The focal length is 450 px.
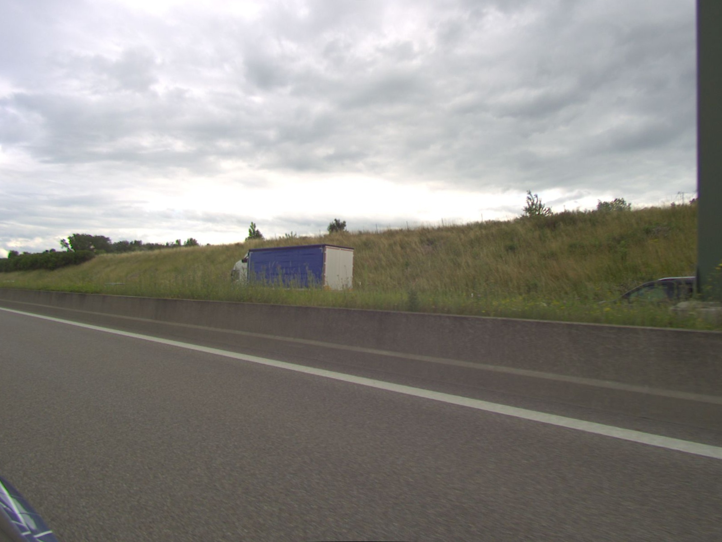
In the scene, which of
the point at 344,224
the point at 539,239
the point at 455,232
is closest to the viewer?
the point at 539,239

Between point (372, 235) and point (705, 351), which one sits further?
point (372, 235)

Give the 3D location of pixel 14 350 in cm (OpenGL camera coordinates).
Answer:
(-720, -161, -943)

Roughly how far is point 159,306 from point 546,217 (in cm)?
3943

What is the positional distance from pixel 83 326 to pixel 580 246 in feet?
113

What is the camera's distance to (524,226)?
142 feet

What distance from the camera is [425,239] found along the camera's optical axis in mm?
49961

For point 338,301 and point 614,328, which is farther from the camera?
point 338,301

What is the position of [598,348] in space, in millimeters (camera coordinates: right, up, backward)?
(2660, -837, -5031)

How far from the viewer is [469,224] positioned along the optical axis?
158ft

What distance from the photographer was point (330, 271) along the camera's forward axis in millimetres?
26383

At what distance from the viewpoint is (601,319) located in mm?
5358

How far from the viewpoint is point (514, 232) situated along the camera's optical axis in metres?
42.2

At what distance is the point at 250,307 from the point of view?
9.53m

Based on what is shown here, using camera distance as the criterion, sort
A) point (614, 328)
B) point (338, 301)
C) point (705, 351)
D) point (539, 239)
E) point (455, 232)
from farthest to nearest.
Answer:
point (455, 232)
point (539, 239)
point (338, 301)
point (614, 328)
point (705, 351)

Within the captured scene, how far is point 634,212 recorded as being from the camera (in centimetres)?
3772

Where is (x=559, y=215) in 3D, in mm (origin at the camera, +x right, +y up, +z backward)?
(18981, 5122, -42803)

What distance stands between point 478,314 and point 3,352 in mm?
9448

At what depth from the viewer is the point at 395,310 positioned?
768cm

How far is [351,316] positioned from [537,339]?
3.13 metres

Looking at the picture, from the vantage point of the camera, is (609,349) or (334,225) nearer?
(609,349)

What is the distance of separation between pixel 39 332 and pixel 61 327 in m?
1.16

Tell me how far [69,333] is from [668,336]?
13.6 meters
